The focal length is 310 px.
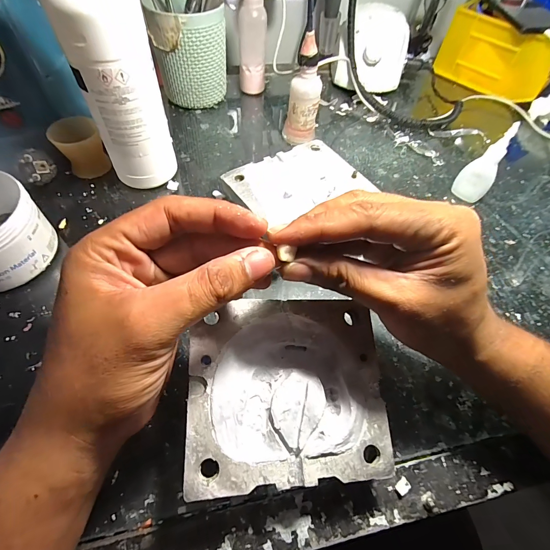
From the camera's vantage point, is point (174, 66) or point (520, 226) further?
point (174, 66)

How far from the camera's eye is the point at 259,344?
0.651ft

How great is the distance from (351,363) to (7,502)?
183mm

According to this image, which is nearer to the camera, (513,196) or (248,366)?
(248,366)

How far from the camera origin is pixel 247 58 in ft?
1.44

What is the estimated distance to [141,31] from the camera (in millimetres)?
259

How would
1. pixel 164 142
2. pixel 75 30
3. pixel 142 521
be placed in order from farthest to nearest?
pixel 164 142 > pixel 75 30 > pixel 142 521

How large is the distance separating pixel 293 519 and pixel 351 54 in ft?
1.84

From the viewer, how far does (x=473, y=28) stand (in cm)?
48.8

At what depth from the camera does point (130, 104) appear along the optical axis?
275 mm

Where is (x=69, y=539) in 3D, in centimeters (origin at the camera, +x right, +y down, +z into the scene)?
(-9.8, 12.6, 13.9)

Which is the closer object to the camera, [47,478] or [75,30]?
[47,478]

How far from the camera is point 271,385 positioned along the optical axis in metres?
0.19

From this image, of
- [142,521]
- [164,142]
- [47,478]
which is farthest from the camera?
[164,142]

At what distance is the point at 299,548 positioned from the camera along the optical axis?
187mm

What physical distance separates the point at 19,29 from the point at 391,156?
418 millimetres

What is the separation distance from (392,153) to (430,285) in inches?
12.83

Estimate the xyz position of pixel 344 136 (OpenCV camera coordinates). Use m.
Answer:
(0.096, -0.191, 0.435)

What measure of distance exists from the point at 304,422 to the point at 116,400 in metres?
0.11

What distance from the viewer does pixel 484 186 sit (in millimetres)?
355

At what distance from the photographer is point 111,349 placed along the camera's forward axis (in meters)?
0.12

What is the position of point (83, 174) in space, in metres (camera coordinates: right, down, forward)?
(-0.219, -0.114, 0.351)

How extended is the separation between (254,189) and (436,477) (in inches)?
10.99
